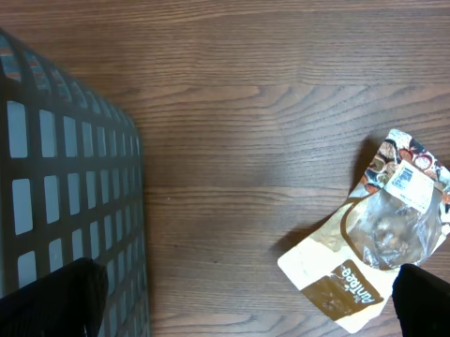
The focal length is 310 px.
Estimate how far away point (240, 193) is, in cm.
37.6
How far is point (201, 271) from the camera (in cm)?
38.3
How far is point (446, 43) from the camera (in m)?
0.357
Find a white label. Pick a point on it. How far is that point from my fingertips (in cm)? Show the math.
Where the fingertips would meet: at (243, 277), depth ≈ 9.5 cm
White label: at (409, 185), depth ≈ 31.8 cm
Ahead = object depth - fingertip depth = 31.8 - 9.5 = 22.3 cm
Right of the fingertips ≈ 17.2 cm
Down from the fingertips ≈ -1.7 cm
Straight-line distance = sqrt(ahead^2 + right^2 + down^2) = sqrt(22.3^2 + 17.2^2 + (-1.7)^2) = 28.2 cm
